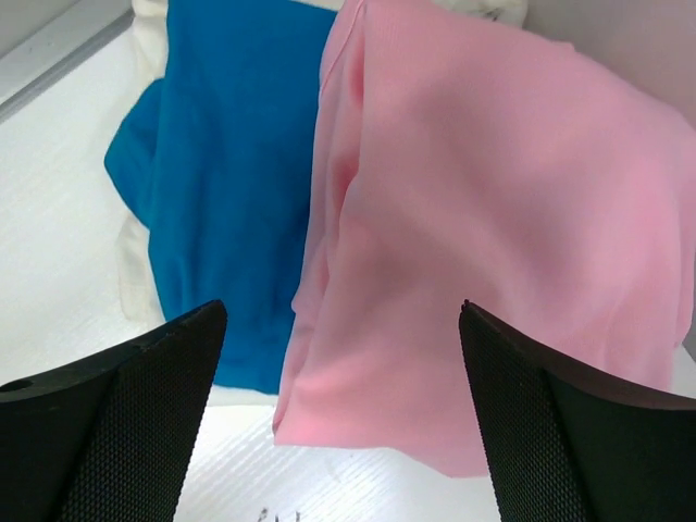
Q: Test item: indicate whether the pink cloth at (496,173) is located left or right of the gripper.
A: Right
Q: how far forward must the claw go to be level with the pink cloth at (496,173)
A: 2 inches
